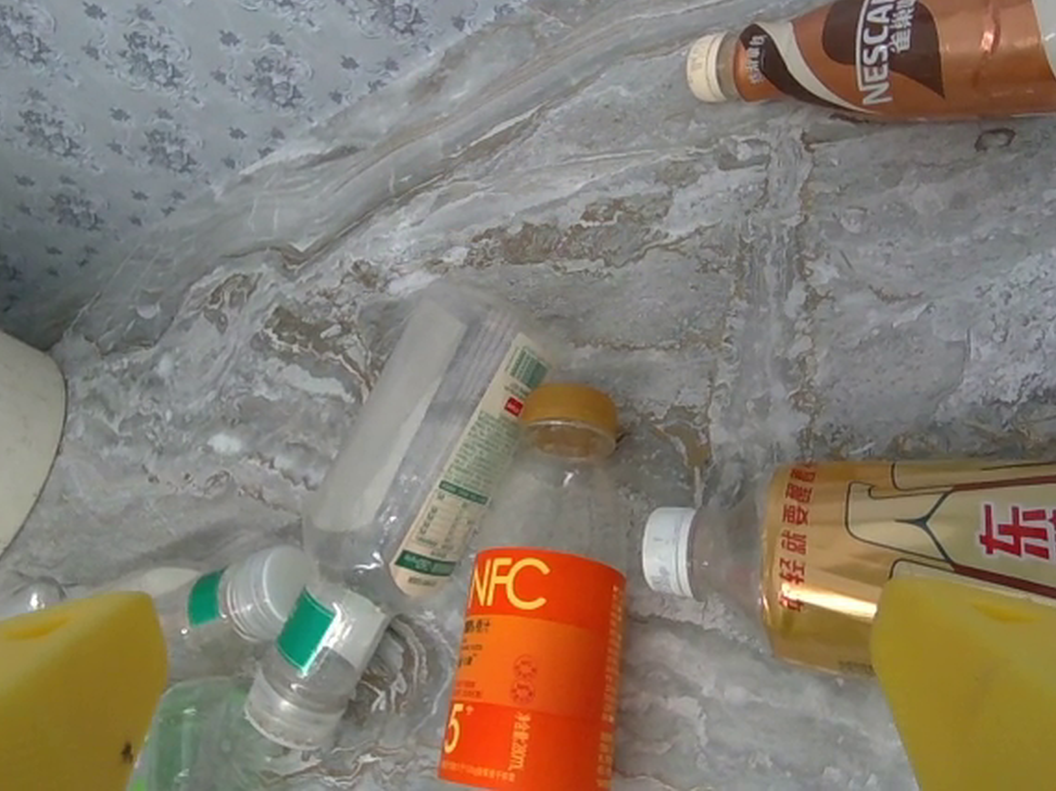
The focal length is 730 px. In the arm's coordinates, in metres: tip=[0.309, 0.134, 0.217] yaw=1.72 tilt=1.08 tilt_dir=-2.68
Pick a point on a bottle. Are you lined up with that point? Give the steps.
Bottle: at (975, 39)
Going straight down, the gripper lands at: (817, 723)
Offset right in the picture ≈ 0.116 m
Offset up in the picture ≈ 0.213 m
Picture right, in the arm's axes = (cos(yaw), sin(yaw)) = (cos(1.72), sin(1.72)) = (-0.149, 0.989)
Picture up, in the arm's axes = (-sin(yaw), cos(yaw)) = (-0.989, -0.149)
Move = offset right × picture right + offset up × picture up = 0.116 × (-0.149, 0.989) + 0.213 × (-0.989, -0.149) = (-0.228, 0.083) m
New position = tip + move = (0.309, 0.134) + (-0.228, 0.083) = (0.081, 0.217) m
Distance to move = √((-0.228)² + 0.083²) = 0.243 m
Lined up (within 0.02 m)? 0.243 ≥ 0.02, so no
